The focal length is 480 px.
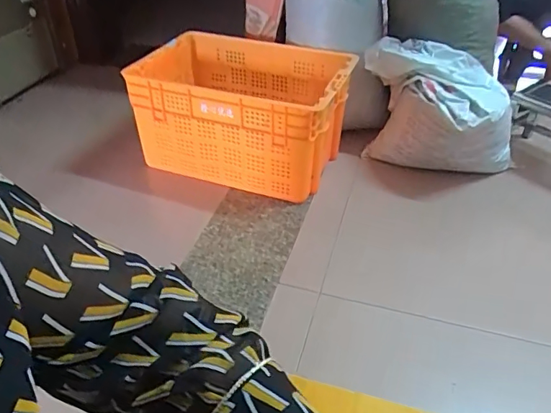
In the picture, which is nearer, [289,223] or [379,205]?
[289,223]

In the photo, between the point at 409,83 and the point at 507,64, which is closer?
the point at 409,83

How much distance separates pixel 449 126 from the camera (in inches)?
53.98

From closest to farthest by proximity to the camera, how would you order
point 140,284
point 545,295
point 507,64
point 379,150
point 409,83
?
point 140,284 → point 545,295 → point 409,83 → point 379,150 → point 507,64

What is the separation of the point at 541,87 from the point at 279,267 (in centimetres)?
117.2

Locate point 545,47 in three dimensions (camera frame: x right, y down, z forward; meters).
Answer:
(1.191, -0.704, 2.122)

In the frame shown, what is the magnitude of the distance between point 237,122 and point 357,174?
514 millimetres

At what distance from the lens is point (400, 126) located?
1.551m

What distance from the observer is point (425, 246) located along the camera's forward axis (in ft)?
4.775

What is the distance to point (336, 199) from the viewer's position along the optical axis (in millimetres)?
1619

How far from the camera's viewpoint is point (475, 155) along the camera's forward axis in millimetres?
1471

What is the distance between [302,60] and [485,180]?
2.260 ft

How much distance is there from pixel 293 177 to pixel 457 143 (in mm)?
496

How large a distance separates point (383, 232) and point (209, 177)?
0.570 metres

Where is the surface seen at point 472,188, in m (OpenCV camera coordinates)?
(0.596, -0.056, 1.459)

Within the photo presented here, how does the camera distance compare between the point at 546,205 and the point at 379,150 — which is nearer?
the point at 546,205

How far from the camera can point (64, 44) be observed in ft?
6.840

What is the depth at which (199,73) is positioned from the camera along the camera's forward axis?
5.482 feet

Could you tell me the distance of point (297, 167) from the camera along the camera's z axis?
1.332 m

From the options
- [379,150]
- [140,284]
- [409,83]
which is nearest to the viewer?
[140,284]

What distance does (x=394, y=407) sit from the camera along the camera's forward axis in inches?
14.94

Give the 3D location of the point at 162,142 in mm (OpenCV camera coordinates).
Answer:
(-341, -195, 1451)

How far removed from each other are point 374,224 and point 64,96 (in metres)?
1.418
